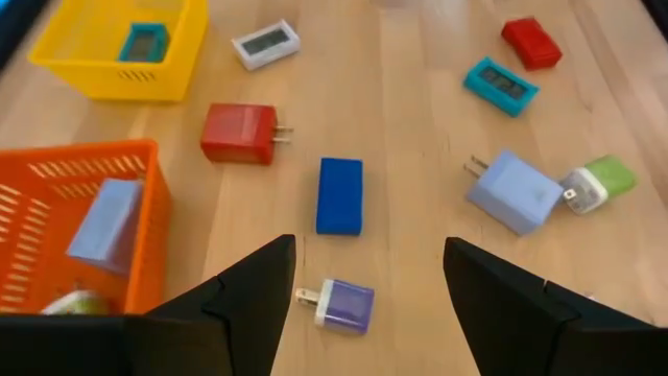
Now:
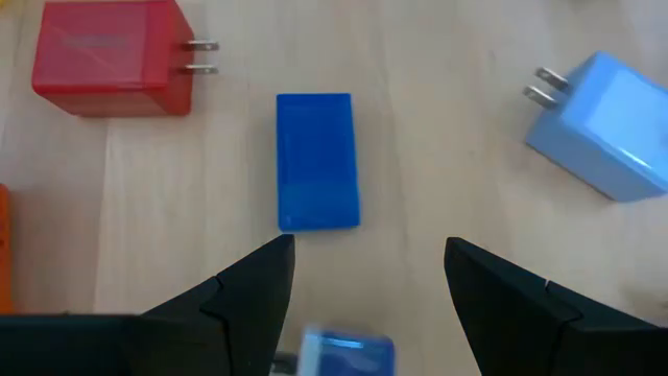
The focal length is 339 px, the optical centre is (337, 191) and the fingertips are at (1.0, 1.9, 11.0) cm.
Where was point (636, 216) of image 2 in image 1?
[533, 245]
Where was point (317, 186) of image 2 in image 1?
[339, 209]
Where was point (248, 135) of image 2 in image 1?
[302, 179]
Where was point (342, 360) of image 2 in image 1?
[344, 293]
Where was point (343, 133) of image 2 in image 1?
[356, 180]
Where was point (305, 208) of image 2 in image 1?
[331, 221]
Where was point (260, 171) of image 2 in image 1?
[307, 200]
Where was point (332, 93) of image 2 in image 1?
[352, 159]
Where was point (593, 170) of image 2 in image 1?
[503, 215]
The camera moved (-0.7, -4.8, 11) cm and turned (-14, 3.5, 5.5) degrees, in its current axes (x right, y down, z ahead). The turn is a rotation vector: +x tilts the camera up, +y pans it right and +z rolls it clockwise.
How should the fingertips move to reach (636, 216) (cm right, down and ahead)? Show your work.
Same point in image 1: (533, 245)
Lens distortion: small
Without the rotation = (533, 245) rotated by (14, -3.5, -5.5) degrees = (506, 144)
Shift in x = 506 - 636 = -130 px
Pixels from centre = 506 - 337 = 169 px
Depth = (focal length * move right - pixels from centre * move ahead) / shift = (339 * (-0.7) - 169 * 11) / (-130) = (-237.3 - 1859) / (-130) = -2096.3 / (-130) = 16.1 cm
Right of the camera ≈ 14.4 cm
Down from the camera ≈ 1.2 cm
From the fingertips = (right, down, depth) - fingertips = (14.4, 1.2, 16.1) - (1.0, 1.9, 11.0) = (13.4, -0.7, 5.1) cm
Is that point where the fingertips would close? no
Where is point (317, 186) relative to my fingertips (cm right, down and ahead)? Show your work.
Same point in image 1: (339, 209)
Lens distortion: small
Without the rotation = (339, 209) rotated by (14, -3.5, -5.5) degrees = (316, 126)
Shift in y = 126 - 186 = -60 px
Pixels from centre = 126 - 191 = -65 px
Depth = (focal length * move down - pixels from centre * move ahead) / shift = (339 * (-4.8) - (-65) * 11) / (-60) = (-1627.2 - (-715)) / (-60) = -912.2 / (-60) = 15.2 cm
Right of the camera = (x - centre x) * depth / focal length = (317 - 337) * 15.2 / 339 = -0.9 cm
Down from the camera = (y - centre y) * depth / focal length = (186 - 191) * 15.2 / 339 = -0.2 cm
From the fingertips = (right, down, depth) - fingertips = (-0.9, -0.2, 15.2) - (1.0, 1.9, 11.0) = (-1.9, -2.1, 4.2) cm
Is that point where the fingertips would close? no
